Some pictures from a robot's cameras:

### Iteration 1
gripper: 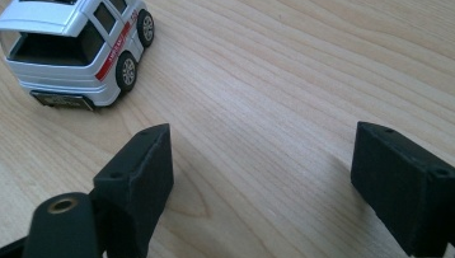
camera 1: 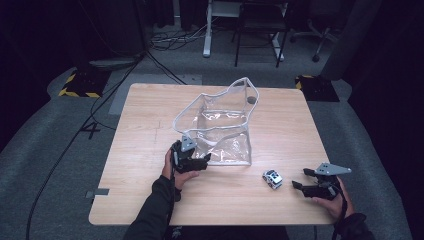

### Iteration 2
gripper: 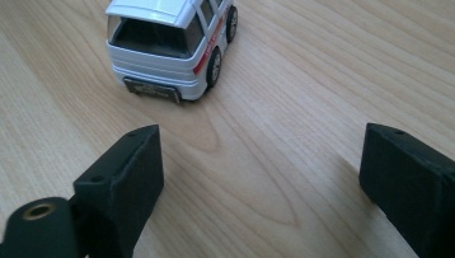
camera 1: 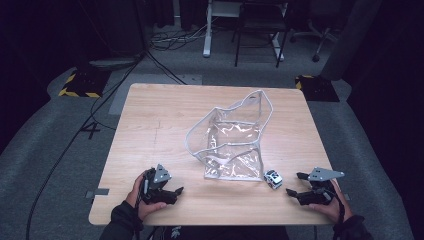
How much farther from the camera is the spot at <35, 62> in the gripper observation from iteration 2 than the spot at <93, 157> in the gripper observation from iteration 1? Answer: 2.2 cm.
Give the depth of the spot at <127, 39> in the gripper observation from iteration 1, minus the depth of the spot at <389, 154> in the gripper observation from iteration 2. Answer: 4.6 cm.
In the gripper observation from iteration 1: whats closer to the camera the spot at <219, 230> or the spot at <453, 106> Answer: The spot at <219, 230>.
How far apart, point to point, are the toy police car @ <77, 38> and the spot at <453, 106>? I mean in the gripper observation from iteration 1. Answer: Roughly 15.7 cm.
